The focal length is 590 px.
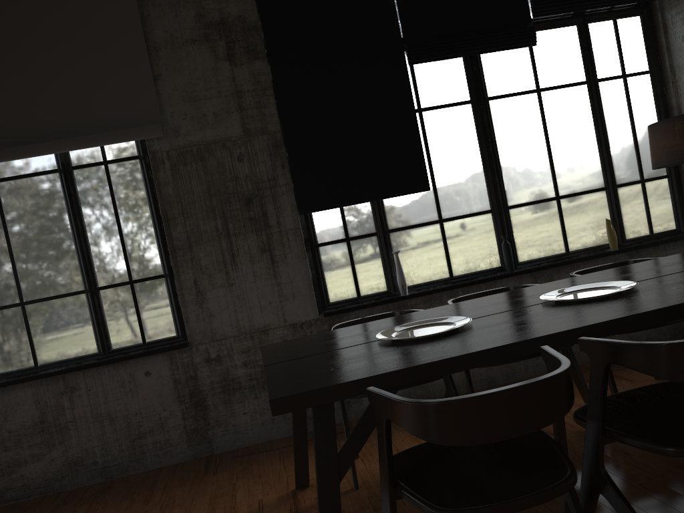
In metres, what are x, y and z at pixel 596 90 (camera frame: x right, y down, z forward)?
(2.45, -1.78, 5.68)

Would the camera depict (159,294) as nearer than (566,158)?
Yes

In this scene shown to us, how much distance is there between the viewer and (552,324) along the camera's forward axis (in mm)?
2728

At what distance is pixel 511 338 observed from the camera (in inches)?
103

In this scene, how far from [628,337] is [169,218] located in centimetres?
441

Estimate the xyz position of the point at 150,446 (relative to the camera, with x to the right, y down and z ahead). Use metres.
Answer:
(-1.62, 1.45, 5.03)

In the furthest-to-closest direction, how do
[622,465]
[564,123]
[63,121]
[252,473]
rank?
[564,123] → [63,121] → [252,473] → [622,465]

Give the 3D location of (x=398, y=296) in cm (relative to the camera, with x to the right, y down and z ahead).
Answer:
(51, 19, 538)

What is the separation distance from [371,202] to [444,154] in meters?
0.83

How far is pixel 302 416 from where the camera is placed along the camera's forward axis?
3.91 m

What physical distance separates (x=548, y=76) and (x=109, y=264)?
14.4 feet

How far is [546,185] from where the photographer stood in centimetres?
566

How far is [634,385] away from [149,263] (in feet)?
13.5

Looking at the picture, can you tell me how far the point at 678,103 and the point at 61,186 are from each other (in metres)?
5.75

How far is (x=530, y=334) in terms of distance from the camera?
8.60 ft

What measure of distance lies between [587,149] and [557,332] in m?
3.78

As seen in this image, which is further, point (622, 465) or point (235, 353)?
point (235, 353)

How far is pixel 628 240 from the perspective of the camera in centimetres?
580

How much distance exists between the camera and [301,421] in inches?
154

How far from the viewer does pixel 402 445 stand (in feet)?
14.5

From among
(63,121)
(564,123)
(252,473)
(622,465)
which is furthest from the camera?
(564,123)

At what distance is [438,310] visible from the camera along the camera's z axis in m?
3.93
